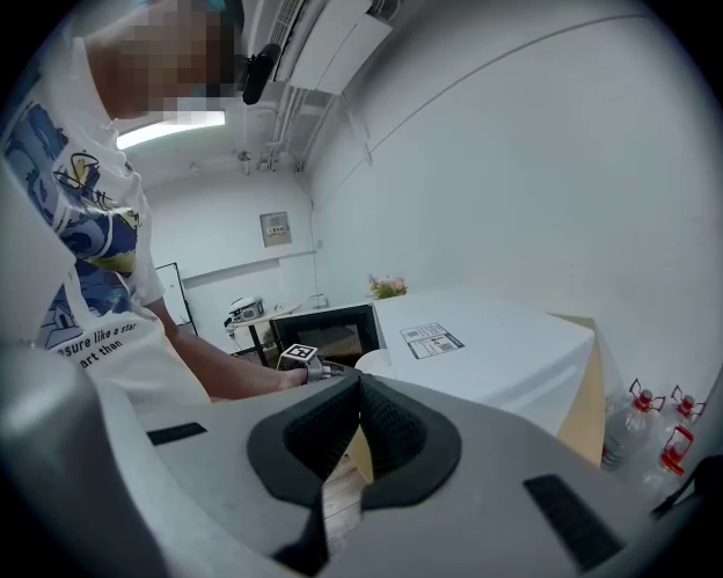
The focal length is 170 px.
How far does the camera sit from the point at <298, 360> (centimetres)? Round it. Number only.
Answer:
34
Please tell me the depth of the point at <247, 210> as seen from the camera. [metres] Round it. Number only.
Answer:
2.42
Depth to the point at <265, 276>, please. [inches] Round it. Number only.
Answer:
105
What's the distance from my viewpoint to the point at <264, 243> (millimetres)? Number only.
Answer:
2614
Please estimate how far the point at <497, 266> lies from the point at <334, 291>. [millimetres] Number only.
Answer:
2288
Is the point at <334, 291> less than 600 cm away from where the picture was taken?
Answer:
yes
